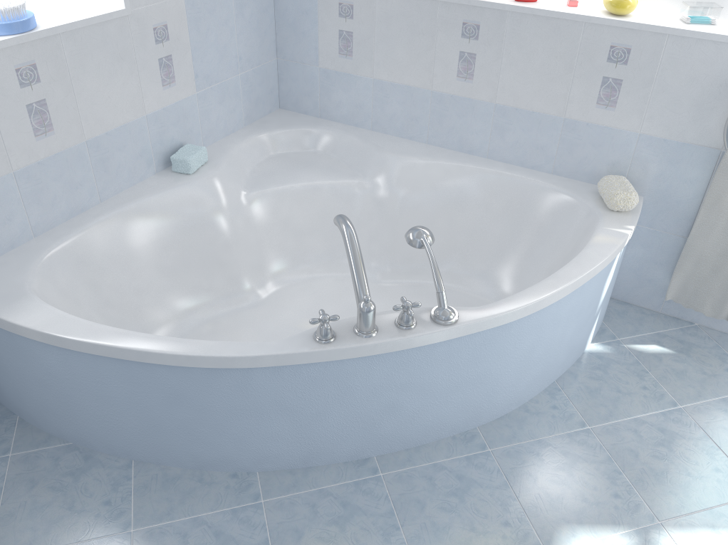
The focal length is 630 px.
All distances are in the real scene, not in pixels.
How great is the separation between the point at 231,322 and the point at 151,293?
294 mm

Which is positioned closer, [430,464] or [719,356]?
[430,464]

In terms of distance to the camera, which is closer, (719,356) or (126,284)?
(126,284)

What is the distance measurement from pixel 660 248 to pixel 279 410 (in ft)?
4.93

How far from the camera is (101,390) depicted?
1.64m

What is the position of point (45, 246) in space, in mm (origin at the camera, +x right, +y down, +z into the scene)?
(-937, -76, 1857)

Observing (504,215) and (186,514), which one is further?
(504,215)

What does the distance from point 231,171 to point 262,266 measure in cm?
38

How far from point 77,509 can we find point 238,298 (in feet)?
2.96

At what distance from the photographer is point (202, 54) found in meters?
2.28

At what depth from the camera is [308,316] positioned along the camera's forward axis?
2.29m

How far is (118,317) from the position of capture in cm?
203

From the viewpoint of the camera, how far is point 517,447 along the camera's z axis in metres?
1.86

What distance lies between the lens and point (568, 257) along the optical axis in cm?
217

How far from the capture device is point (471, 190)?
2.39 m

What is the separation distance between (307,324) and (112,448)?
0.76 meters

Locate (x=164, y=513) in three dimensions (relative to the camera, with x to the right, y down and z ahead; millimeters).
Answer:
(-521, 630, 1652)

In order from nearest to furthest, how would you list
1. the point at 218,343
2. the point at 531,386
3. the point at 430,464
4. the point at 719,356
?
the point at 218,343
the point at 430,464
the point at 531,386
the point at 719,356

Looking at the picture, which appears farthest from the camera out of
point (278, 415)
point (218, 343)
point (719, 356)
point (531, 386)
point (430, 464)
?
point (719, 356)

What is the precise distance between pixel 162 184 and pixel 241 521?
3.81 ft

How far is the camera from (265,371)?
60.9 inches

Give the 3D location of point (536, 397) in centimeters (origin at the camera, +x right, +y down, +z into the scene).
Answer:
(55, 40, 202)

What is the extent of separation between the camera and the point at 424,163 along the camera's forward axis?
95.1 inches
